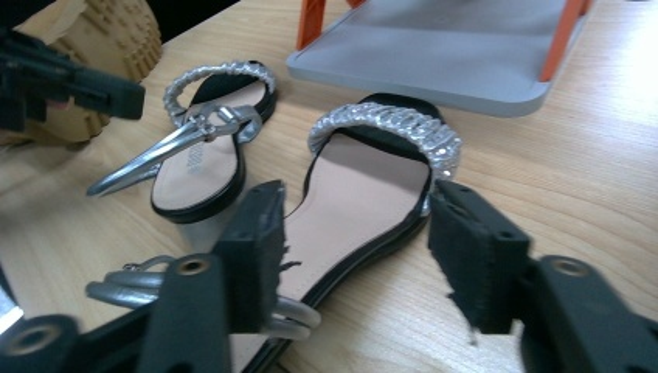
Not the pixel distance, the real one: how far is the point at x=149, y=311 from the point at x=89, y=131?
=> 36.8 centimetres
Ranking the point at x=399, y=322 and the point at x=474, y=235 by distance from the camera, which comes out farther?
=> the point at x=399, y=322
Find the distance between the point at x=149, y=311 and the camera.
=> 6.6 centimetres
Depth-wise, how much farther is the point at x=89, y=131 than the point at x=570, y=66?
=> 9.4 centimetres
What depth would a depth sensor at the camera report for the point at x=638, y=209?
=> 16.8 centimetres
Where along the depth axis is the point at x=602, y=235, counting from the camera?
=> 16.3 centimetres
